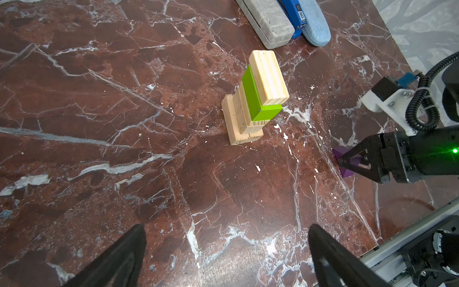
Question: What is the distance that the fingertips are from the tower at (256, 99)?
Answer: Approximately 0.143 meters.

